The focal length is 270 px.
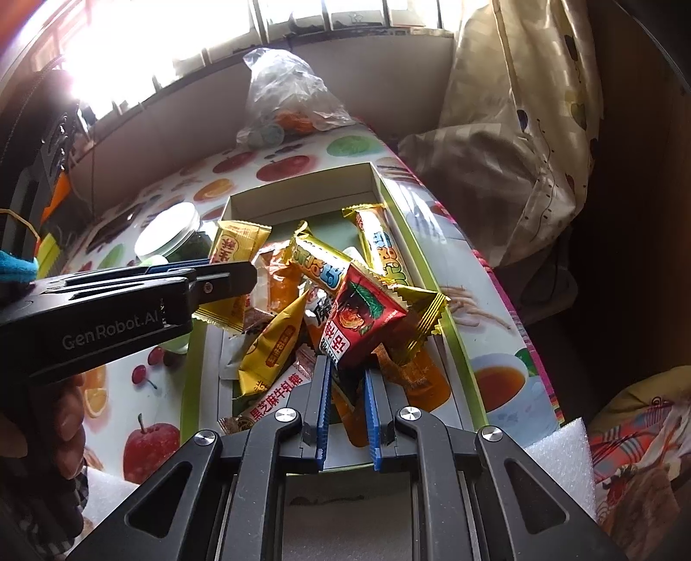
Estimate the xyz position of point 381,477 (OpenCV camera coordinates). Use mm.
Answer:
(18, 93, 110)

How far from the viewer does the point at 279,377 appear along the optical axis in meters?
0.14

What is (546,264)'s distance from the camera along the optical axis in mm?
474

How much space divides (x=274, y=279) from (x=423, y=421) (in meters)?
0.13

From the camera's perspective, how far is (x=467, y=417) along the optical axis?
0.12 metres

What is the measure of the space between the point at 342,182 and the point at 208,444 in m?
0.25

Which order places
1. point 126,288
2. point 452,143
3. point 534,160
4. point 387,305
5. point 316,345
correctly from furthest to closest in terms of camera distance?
point 452,143 > point 534,160 > point 316,345 > point 387,305 > point 126,288

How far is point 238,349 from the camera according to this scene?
0.544 feet

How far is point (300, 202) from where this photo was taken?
257mm

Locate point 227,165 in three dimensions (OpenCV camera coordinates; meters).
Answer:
(-0.217, -0.238, 0.419)

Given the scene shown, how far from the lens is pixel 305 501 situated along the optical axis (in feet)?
0.35

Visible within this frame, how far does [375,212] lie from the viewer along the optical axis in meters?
0.20

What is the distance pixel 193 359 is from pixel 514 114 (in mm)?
649

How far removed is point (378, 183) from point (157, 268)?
0.19 m

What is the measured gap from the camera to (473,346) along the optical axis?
5.71 inches

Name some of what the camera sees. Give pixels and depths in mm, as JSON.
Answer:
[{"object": "box", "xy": [302, 189], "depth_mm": 247}, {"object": "red packet", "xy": [361, 322], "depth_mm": 109}]

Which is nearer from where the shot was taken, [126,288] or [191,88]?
[126,288]

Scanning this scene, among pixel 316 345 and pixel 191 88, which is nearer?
pixel 316 345
